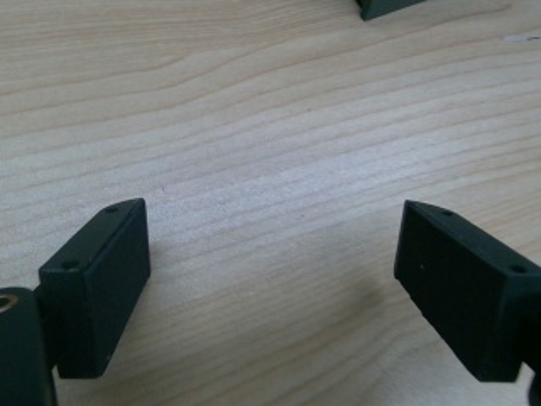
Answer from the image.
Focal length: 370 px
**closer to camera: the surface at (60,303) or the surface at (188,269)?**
surface at (60,303)

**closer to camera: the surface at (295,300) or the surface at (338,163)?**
surface at (295,300)

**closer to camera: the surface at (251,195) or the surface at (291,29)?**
surface at (251,195)

